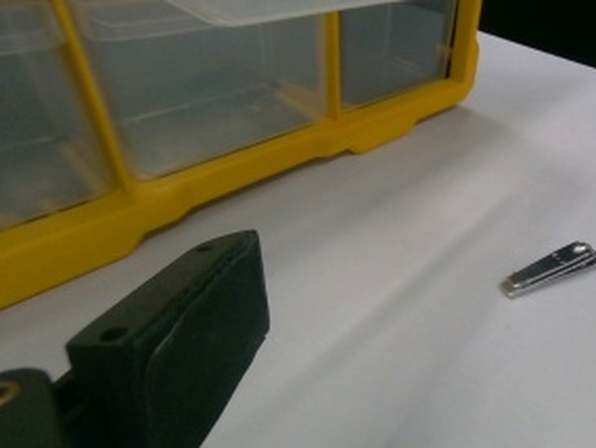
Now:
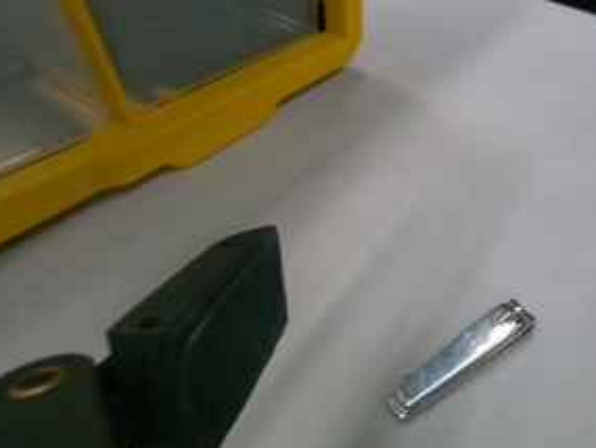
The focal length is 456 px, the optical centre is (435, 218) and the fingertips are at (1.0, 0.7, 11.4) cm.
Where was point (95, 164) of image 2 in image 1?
[317, 138]
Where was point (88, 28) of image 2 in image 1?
[333, 57]
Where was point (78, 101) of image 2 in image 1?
[304, 104]
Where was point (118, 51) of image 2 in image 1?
[343, 73]
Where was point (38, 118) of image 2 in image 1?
[278, 112]
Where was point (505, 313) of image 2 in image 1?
[580, 247]
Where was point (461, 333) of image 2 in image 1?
[550, 253]
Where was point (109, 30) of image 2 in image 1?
[343, 60]
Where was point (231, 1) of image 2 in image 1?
[383, 56]
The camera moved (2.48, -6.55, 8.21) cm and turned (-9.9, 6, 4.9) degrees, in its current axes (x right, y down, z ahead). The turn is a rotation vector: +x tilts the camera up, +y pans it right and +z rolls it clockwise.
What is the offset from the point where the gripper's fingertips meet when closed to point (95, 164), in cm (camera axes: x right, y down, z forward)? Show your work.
In image 1: (317, 138)
Lens distortion: small
Without the rotation = (317, 138) rotated by (9.9, -6, -4.9) degrees = (247, 63)
Shift in x = 247 − 95 = 152 px
Pixels from centre = 247 − 435 = -188 px
Depth = (focal length × move right − pixels from centre × move ahead) ÷ shift = (456 × 2.48 − (-188) × 8.21) ÷ 152 = (1130.88 − (-1543.48)) ÷ 152 = 2674.36 ÷ 152 = 17.6 cm
Right of the camera ≈ -13.3 cm
Down from the camera ≈ -2.1 cm
Offset = (right, down, depth) − fingertips = (-13.3, -2.1, 17.6) − (1.0, 0.7, 11.4) = (-14.3, -2.8, 6.2) cm
Between the fingers? no
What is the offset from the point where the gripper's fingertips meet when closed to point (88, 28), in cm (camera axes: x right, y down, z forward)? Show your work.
In image 1: (333, 57)
Lens distortion: small
Without the rotation = (333, 57) rotated by (9.9, -6, -4.9) degrees = (252, -33)
Shift in x = 252 − 88 = 164 px
Pixels from centre = 252 − 435 = -183 px
Depth = (focal length × move right − pixels from centre × move ahead) ÷ shift = (456 × 2.48 − (-183) × 8.21) ÷ 164 = (1130.88 − (-1502.43)) ÷ 164 = 2633.31 ÷ 164 = 16.1 cm
Right of the camera = (x − centre x) × depth ÷ focal length = (88 − 435) × 16.1 ÷ 456 = -12.3 cm
Down from the camera = (y − centre y) × depth ÷ focal length = (28 − 218) × 16.1 ÷ 456 = -6.7 cm
Offset = (right, down, depth) − fingertips = (-12.3, -6.7, 16.1) − (1.0, 0.7, 11.4) = (-13.3, -7.4, 4.7) cm
Between the fingers? no
